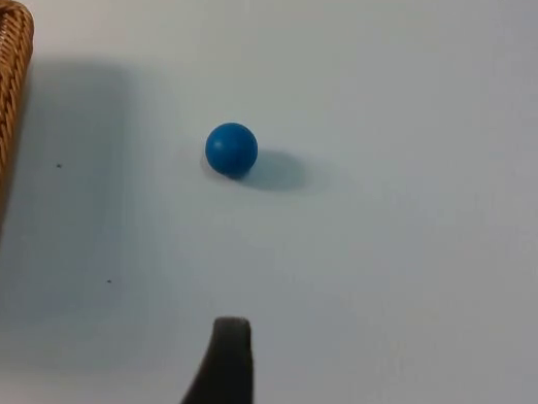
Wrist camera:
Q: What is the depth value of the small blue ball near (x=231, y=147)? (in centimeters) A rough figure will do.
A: 50
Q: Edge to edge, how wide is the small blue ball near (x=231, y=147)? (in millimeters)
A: 42
